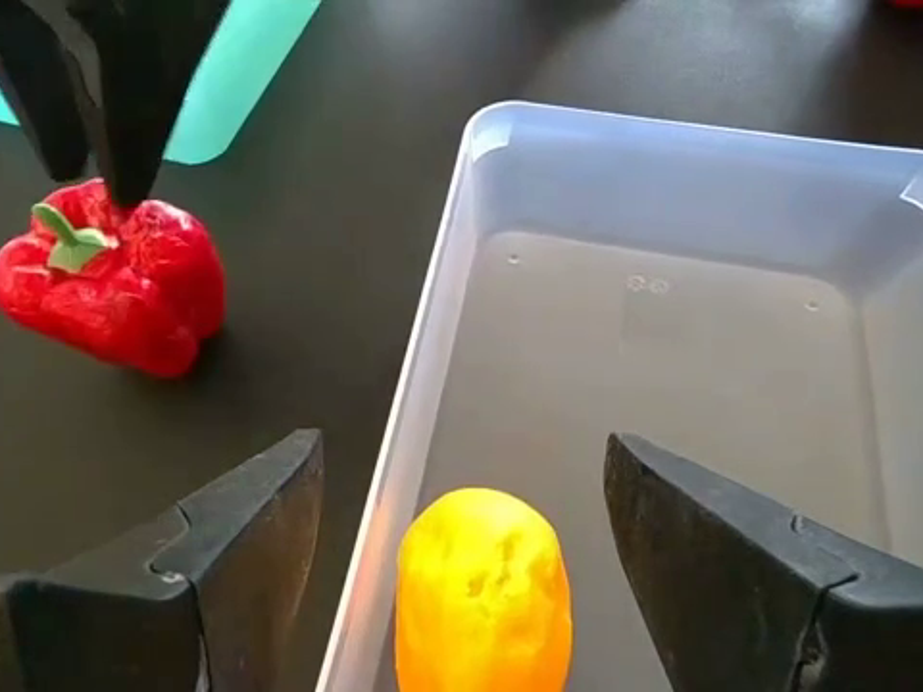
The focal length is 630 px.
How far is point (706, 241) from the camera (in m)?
0.279
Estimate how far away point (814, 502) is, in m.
0.233
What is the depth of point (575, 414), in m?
0.254
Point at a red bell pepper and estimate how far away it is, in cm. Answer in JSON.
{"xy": [110, 285], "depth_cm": 21.5}
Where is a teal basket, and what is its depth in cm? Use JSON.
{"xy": [260, 29], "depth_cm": 32.6}
